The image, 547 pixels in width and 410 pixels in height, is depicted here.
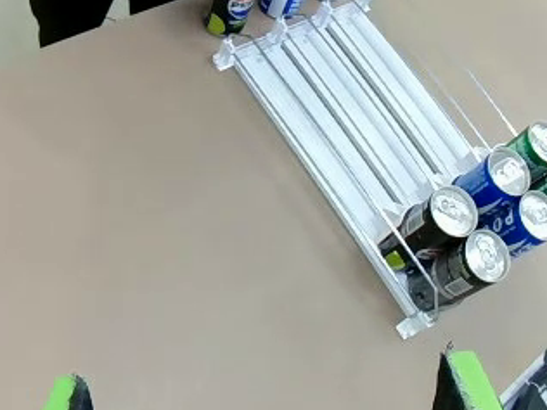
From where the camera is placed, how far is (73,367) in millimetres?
536

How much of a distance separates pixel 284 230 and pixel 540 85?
1.607ft

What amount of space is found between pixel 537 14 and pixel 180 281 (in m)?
0.73

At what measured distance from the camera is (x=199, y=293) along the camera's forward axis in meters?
0.60

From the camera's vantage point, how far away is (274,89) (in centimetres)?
70.5

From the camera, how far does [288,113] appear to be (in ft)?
2.29

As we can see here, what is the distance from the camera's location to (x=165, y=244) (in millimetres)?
606

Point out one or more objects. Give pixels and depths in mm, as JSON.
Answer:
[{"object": "tabletop", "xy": [66, 213], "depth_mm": 585}]

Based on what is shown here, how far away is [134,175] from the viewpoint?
24.47 inches

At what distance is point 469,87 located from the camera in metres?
0.81

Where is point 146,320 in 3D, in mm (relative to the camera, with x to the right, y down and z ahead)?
(-118, 109, 572)

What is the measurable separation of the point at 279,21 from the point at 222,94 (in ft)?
0.39

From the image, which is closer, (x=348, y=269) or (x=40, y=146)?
(x=40, y=146)

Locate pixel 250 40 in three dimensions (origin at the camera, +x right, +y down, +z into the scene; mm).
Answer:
(-26, -192, 718)

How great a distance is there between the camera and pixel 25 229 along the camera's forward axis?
1.860ft

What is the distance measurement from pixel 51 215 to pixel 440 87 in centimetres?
51.3

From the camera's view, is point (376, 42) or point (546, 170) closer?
point (546, 170)

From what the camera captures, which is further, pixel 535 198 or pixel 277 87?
pixel 277 87
